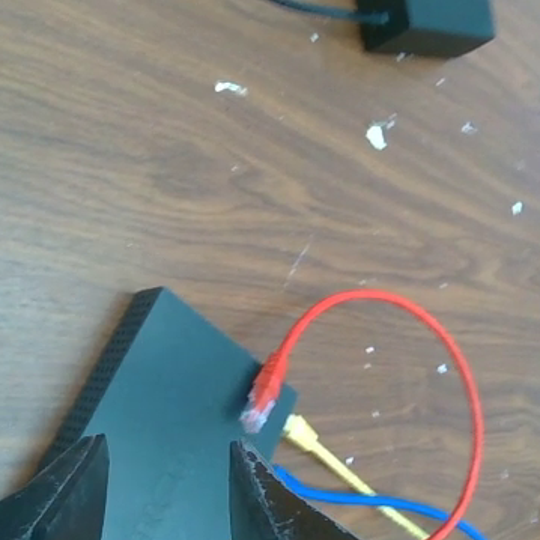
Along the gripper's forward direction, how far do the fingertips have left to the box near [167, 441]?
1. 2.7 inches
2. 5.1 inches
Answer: 1. 2.7 inches
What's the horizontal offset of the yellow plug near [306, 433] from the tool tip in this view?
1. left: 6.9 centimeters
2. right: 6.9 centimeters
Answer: 2. right: 6.9 centimeters
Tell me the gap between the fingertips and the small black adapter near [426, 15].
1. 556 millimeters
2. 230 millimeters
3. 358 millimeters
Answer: 3. 358 millimeters
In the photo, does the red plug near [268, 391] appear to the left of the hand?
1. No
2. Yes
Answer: 1. No
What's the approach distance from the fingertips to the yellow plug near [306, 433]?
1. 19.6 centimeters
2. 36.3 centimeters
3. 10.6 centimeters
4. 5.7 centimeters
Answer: 3. 10.6 centimeters
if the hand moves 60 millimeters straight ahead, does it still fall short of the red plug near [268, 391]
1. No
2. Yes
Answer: 2. Yes
